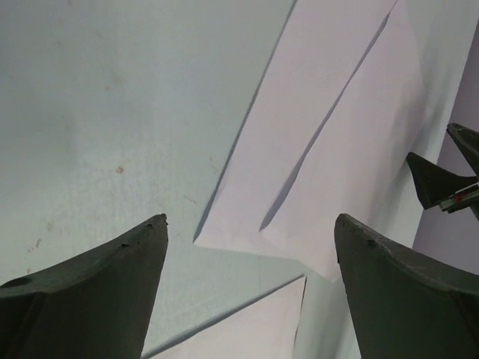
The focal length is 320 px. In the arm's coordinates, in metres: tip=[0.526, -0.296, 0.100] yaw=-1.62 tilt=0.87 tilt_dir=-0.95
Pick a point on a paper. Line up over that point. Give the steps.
Paper: at (254, 334)
Where the gripper would land: (159, 173)
Offset right in the image ~ 0.084 m
Offset up in the image ~ -0.204 m
Image right, in the arm's axes = (cos(yaw), sin(yaw)) = (cos(-1.62), sin(-1.62)) = (-0.049, -0.999)
Image up, in the arm's axes = (-sin(yaw), cos(yaw)) = (0.999, -0.049)
Move = offset right * image right + offset up * image up = 0.084 * (-0.049, -0.999) + (-0.204) * (0.999, -0.049) = (-0.208, -0.074) m
Target = tip + move = (0.526, -0.296) + (-0.208, -0.074) = (0.318, -0.370) m
Length of the move = sqrt((-0.208)**2 + (-0.074)**2) = 0.221 m
Already lined up (within 0.02 m)? 0.221 >= 0.02, so no
